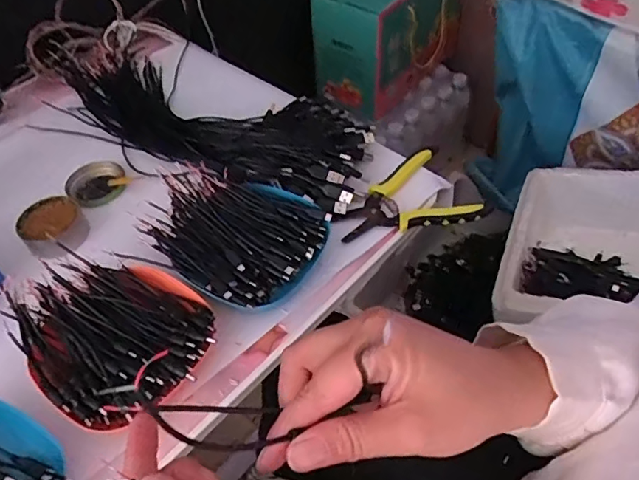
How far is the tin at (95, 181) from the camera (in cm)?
62.0
